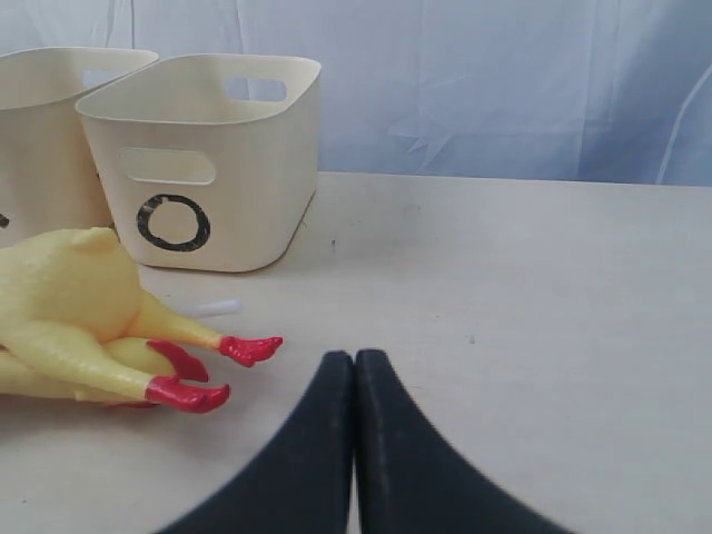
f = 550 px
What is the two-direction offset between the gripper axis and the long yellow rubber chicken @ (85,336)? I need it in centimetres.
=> 15.0 centimetres left and 8.7 centimetres down
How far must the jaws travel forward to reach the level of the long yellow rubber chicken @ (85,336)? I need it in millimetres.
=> 175 millimetres
